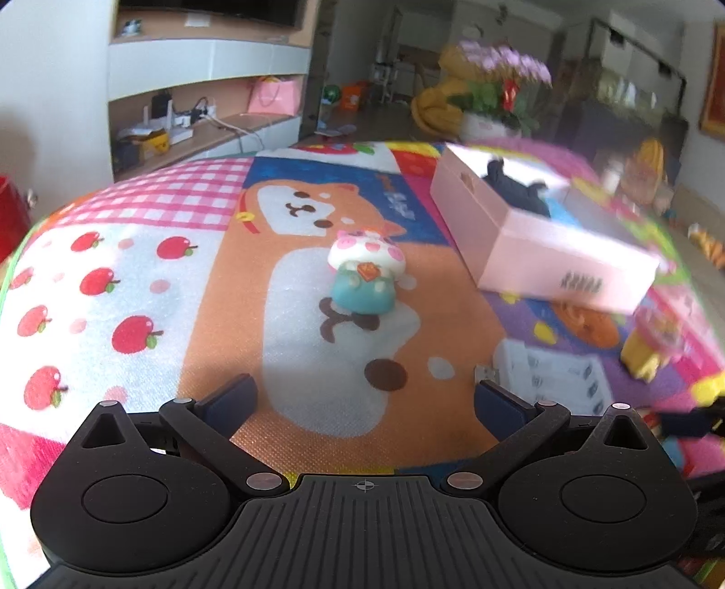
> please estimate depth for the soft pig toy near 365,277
Around 7.5 inches
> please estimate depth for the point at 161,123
Around 48.7 inches
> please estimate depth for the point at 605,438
Around 2.6 inches
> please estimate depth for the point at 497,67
Around 39.0 inches
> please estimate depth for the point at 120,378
Around 5.4 inches
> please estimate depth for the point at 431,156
Around 20.6 inches
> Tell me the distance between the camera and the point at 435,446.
Around 5.6 inches
